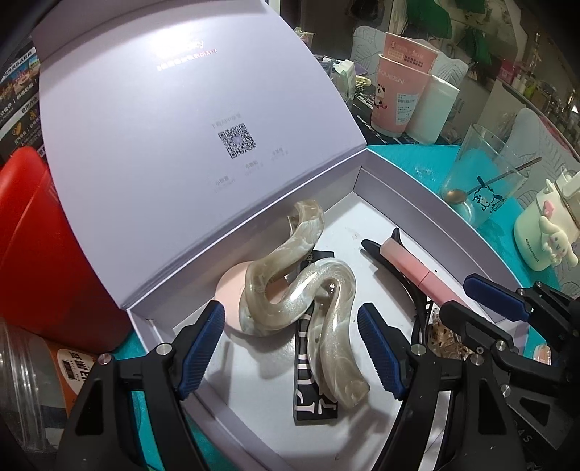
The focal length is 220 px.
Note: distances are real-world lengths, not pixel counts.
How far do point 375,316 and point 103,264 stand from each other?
0.142 metres

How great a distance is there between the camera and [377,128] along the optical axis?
1.036 feet

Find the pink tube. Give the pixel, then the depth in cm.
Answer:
(421, 272), 13.5 cm

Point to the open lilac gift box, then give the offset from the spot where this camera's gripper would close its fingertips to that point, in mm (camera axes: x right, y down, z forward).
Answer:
[428,217], offset (123, -59, 37)

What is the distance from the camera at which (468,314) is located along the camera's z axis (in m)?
0.093

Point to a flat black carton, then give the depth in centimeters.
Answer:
(306,398), 10.8 centimeters

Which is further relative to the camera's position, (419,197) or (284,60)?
(419,197)

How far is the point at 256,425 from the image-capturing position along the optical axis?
0.364ft

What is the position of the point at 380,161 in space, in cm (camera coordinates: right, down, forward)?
(8.1, -7.4, 17.5)

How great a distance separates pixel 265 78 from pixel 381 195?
0.476ft

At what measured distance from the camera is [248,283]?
94 mm

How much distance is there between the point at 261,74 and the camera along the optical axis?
0.407 ft

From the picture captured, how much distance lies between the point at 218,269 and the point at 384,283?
5.05 inches

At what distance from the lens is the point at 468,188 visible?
0.171 meters

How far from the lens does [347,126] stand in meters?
0.163

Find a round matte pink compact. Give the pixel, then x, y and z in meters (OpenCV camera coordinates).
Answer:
(230, 294), at (-0.038, 0.032, 0.138)

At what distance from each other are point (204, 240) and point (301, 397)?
10.6 centimetres

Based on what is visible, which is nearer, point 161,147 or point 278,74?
point 161,147

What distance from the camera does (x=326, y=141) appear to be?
152 mm

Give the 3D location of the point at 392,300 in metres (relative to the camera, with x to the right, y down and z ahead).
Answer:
(0.083, 0.045, 0.161)

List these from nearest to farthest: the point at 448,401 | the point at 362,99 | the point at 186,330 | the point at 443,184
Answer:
the point at 186,330 < the point at 448,401 < the point at 443,184 < the point at 362,99
